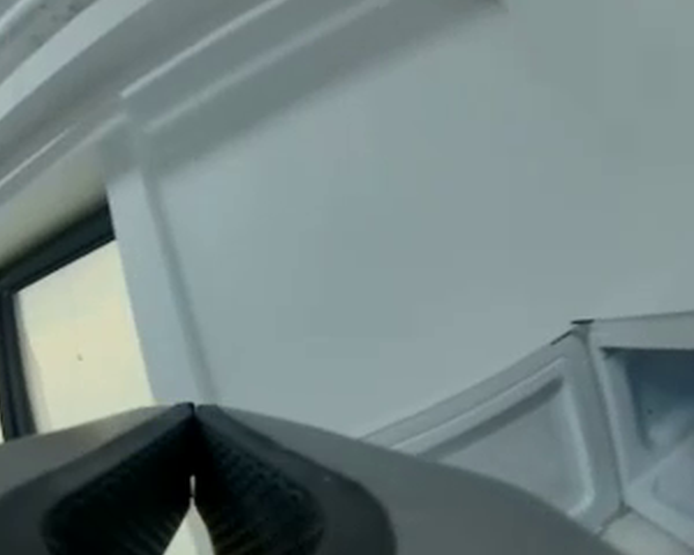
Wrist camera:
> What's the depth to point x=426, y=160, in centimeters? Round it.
66 centimeters
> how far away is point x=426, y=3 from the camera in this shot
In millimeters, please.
709 millimeters
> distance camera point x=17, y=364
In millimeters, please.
902 millimeters
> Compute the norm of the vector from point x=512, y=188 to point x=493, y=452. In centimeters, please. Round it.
45 centimeters
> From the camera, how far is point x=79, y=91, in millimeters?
712 millimeters
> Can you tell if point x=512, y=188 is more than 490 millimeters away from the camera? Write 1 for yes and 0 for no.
1
